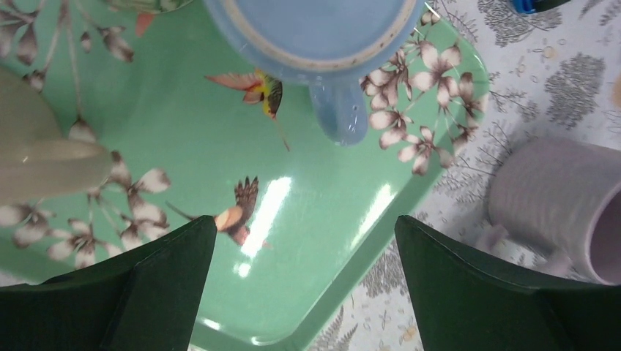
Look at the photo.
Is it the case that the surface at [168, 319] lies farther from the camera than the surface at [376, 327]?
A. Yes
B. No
B
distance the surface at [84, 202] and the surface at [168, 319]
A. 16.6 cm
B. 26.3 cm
A
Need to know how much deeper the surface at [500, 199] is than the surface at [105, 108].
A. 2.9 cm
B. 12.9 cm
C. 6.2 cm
C
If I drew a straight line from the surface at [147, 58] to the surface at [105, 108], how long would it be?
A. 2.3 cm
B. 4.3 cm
B
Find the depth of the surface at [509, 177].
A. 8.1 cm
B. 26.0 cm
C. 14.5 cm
B
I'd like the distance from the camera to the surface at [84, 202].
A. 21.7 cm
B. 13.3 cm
A
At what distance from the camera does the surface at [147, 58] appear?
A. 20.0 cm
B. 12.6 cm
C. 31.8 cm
A
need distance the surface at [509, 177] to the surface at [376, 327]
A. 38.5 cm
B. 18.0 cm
B
